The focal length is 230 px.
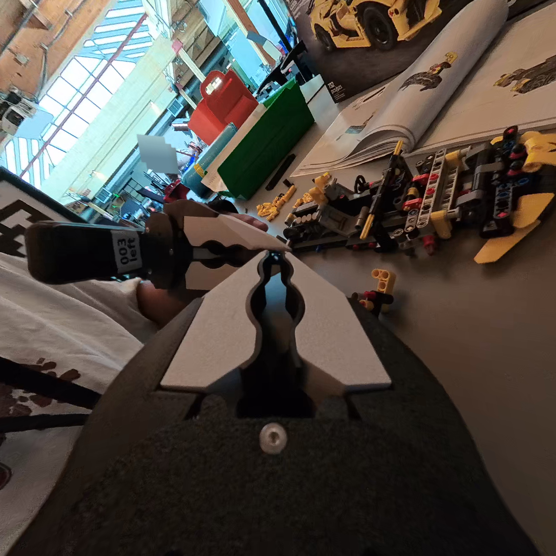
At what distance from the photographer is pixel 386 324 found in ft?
0.555

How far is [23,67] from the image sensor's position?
3319mm

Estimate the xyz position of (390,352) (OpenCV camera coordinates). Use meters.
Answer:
(0.035, 0.023, 0.073)

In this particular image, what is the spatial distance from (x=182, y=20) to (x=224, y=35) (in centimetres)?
97.8

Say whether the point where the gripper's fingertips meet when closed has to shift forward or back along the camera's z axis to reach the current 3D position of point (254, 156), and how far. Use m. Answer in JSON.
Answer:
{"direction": "forward", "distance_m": 0.397}

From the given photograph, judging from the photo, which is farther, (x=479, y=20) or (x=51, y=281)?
(x=479, y=20)

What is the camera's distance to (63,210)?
598 mm

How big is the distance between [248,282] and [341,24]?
1.787 feet

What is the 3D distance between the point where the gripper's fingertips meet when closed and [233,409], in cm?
9.7

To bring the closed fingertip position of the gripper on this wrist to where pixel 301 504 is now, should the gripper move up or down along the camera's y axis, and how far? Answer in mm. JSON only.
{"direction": "down", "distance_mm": 55}

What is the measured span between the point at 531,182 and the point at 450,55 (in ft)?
0.724

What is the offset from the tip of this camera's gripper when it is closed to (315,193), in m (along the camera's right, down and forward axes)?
(0.036, -0.065, 0.069)

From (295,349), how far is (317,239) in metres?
0.212

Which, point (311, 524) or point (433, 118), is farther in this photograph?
point (433, 118)

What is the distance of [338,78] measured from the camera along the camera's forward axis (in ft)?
1.609

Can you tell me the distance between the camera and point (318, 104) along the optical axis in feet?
2.182

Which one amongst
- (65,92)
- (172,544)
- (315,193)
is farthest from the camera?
(65,92)

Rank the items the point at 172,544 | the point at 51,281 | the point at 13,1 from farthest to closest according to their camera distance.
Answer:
the point at 13,1
the point at 51,281
the point at 172,544

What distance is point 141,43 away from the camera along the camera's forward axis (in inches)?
189.76

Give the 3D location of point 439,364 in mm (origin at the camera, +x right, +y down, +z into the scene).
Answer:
(93, 50, 135)

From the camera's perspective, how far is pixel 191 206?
0.195m

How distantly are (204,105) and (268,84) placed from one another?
18.40 inches

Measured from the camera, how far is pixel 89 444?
0.172ft

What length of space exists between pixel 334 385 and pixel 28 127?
17.834ft

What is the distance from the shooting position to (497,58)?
246mm

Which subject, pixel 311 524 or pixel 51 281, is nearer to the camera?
pixel 311 524

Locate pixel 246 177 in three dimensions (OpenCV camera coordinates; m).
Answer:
(-0.077, -0.241, 0.561)
